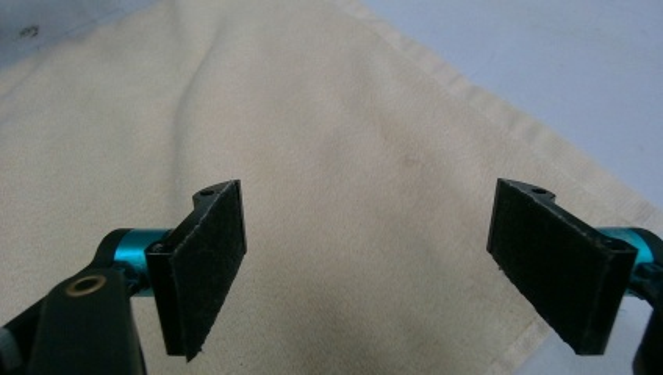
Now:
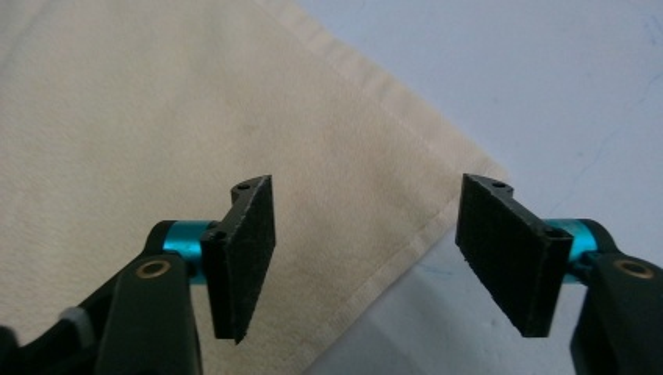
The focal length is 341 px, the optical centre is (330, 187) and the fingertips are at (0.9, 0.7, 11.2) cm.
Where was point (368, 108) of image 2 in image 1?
[520, 150]
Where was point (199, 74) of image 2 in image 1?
[354, 110]
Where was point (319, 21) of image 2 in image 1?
[457, 68]
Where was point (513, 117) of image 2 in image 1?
out of view
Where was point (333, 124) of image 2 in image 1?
[489, 163]
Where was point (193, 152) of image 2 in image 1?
[360, 179]
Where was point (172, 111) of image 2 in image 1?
[334, 143]
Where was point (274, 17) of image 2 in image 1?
[414, 63]
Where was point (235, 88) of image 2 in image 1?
[390, 124]
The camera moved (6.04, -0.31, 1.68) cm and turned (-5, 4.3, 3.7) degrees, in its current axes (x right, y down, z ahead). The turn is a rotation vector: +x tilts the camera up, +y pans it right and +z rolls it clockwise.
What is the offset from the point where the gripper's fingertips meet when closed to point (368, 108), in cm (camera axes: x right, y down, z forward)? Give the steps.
Match in image 1: (520, 150)
Lens distortion: small
With the camera's turn undone = (520, 150) rotated by (5, -4.3, -3.7) degrees = (487, 110)
Parallax in x = 487 - 368 = 119 px
Pixels from centre = 487 - 330 = 157 px
Depth = (focal length × move right - pixels from centre × move ahead) / parallax = (341 × 6.04 - 157 × 1.68) / 119 = (2059.64 - 263.76) / 119 = 1795.88 / 119 = 15.1 cm
Right of the camera = (x - centre x) × depth / focal length = (368 - 330) × 15.1 / 341 = 1.7 cm
Down from the camera = (y - centre y) × depth / focal length = (108 - 187) × 15.1 / 341 = -3.5 cm
Offset = (right, down, depth) - fingertips = (1.7, -3.5, 15.1) - (0.9, 0.7, 11.2) = (0.8, -4.2, 3.9) cm
Would closing now pinch that exact spot? no
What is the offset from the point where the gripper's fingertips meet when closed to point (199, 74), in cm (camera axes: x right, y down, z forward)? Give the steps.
Match in image 1: (354, 110)
Lens distortion: small
With the camera's turn undone = (354, 110) rotated by (5, -4.3, -3.7) degrees = (323, 78)
Parallax in x = 323 - 199 = 124 px
Pixels from centre = 323 - 330 = -7 px
Depth = (focal length × move right - pixels from centre × move ahead) / parallax = (341 × 6.04 - (-7) × 1.68) / 124 = (2059.64 - (-11.76)) / 124 = 2071.4 / 124 = 16.7 cm
Right of the camera = (x - centre x) × depth / focal length = (199 - 330) × 16.7 / 341 = -6.4 cm
Down from the camera = (y - centre y) × depth / focal length = (74 - 187) × 16.7 / 341 = -5.5 cm
Offset = (right, down, depth) - fingertips = (-6.4, -5.5, 16.7) - (0.9, 0.7, 11.2) = (-7.3, -6.2, 5.5) cm
Would closing now pinch that exact spot? no
